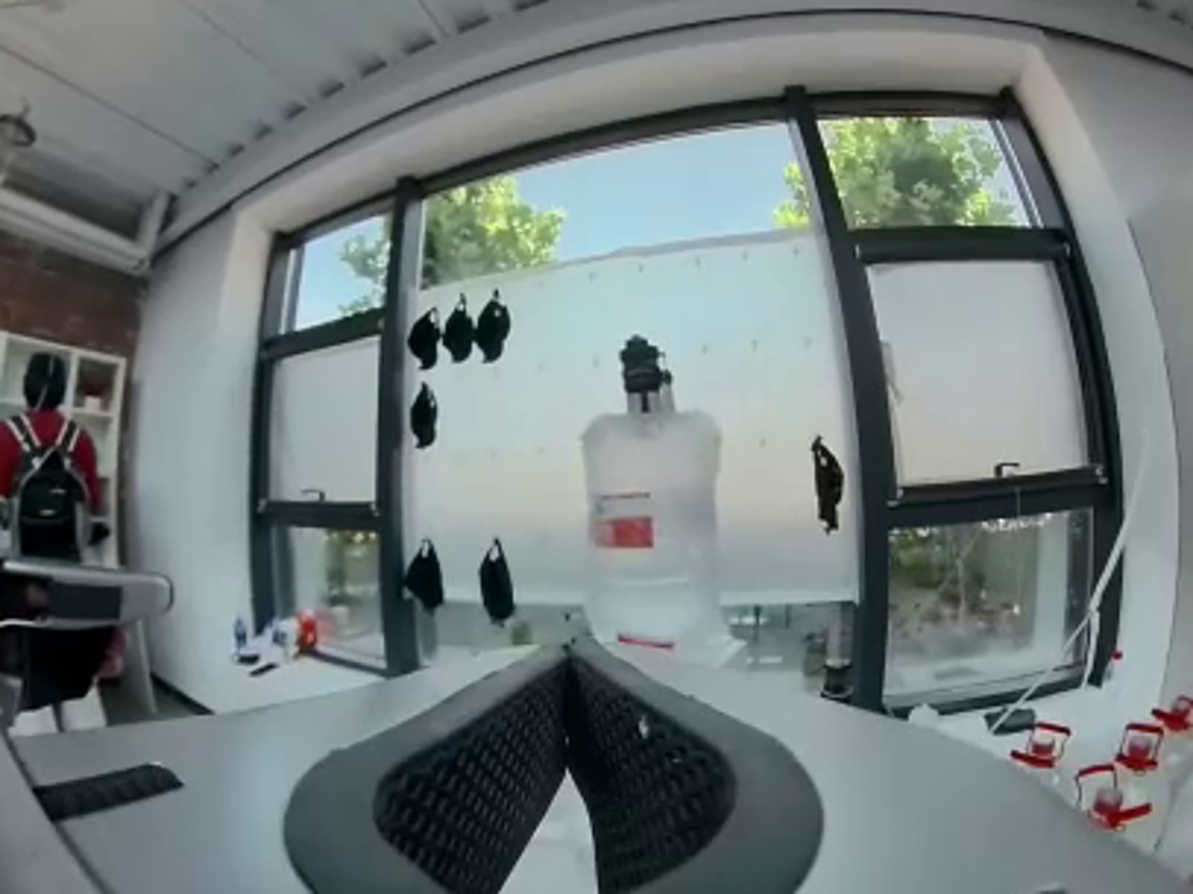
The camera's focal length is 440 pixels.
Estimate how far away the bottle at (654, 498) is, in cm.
82.4
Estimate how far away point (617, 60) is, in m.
1.26
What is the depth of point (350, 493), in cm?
176.4
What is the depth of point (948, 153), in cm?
120.0
